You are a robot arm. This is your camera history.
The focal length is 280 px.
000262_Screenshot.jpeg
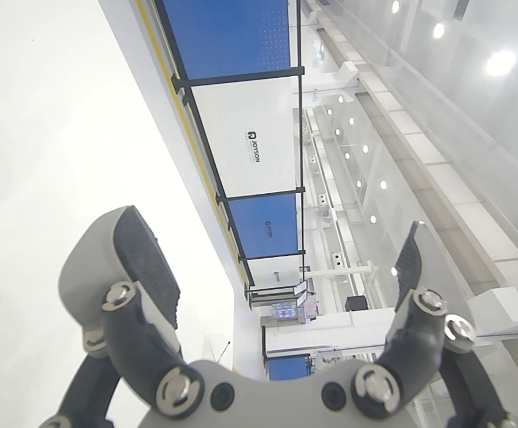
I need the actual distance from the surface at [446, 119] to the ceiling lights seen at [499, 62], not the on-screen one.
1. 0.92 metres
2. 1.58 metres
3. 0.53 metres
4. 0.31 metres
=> 1. 0.92 metres
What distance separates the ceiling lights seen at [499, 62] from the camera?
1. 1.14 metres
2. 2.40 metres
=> 2. 2.40 metres
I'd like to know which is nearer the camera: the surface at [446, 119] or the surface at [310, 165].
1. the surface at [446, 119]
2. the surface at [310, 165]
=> 1. the surface at [446, 119]
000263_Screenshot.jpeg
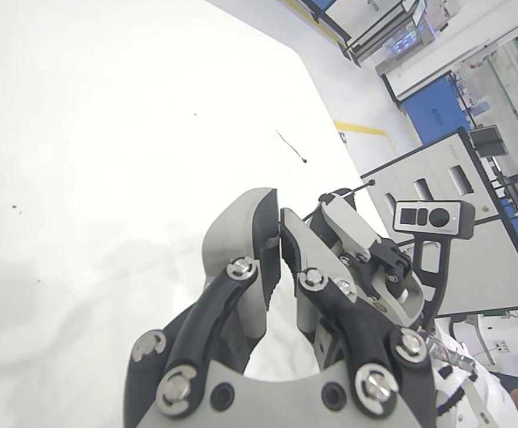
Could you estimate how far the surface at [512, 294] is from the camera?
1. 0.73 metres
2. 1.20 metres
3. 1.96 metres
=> 1. 0.73 metres
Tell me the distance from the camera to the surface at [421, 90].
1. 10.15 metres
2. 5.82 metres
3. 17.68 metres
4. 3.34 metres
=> 4. 3.34 metres
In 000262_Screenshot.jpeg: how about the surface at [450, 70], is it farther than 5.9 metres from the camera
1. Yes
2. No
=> 2. No
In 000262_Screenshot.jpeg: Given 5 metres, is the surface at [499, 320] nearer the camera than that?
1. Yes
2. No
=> 1. Yes
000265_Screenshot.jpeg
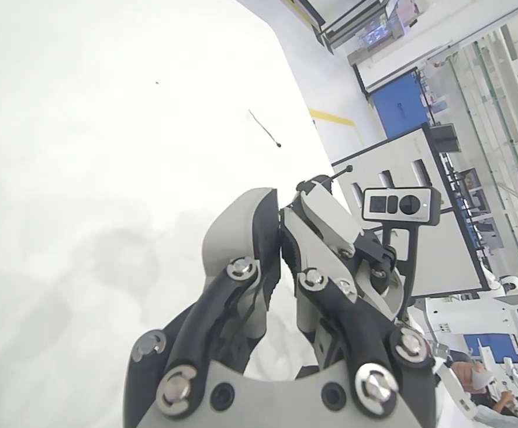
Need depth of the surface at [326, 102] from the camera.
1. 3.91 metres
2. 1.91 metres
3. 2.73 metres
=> 3. 2.73 metres
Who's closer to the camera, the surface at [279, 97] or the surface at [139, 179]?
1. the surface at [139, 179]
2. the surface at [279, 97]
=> 1. the surface at [139, 179]
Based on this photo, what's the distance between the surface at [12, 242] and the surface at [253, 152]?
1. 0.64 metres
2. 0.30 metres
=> 2. 0.30 metres
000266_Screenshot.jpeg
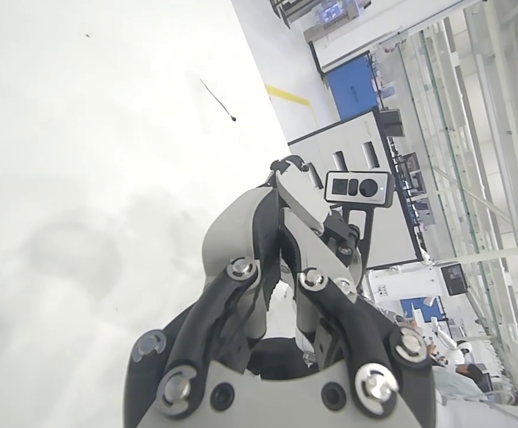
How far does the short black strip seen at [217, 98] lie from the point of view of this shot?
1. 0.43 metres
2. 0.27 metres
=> 1. 0.43 metres
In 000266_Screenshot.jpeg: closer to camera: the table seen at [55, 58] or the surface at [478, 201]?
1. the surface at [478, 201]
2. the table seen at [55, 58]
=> 2. the table seen at [55, 58]
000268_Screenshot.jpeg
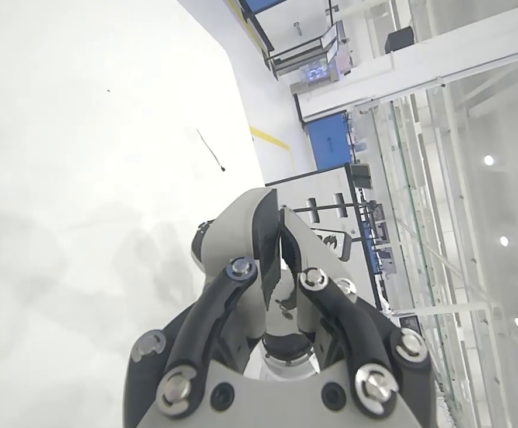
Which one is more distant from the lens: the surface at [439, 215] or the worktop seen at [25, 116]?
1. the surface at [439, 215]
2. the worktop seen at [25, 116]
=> 1. the surface at [439, 215]
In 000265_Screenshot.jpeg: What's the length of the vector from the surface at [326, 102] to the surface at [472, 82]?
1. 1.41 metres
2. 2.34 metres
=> 2. 2.34 metres
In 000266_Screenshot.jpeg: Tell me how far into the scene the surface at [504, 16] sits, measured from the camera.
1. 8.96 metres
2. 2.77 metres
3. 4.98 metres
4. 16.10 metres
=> 2. 2.77 metres
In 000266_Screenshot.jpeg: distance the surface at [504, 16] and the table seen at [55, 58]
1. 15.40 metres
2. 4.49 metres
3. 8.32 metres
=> 2. 4.49 metres
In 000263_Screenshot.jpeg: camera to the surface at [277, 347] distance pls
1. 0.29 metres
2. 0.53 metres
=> 1. 0.29 metres
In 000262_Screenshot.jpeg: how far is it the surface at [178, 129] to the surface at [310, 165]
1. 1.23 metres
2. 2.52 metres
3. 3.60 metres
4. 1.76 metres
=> 3. 3.60 metres
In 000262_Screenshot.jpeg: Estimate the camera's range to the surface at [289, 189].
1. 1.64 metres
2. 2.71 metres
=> 2. 2.71 metres
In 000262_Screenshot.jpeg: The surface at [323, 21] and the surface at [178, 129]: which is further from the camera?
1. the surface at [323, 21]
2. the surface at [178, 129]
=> 1. the surface at [323, 21]
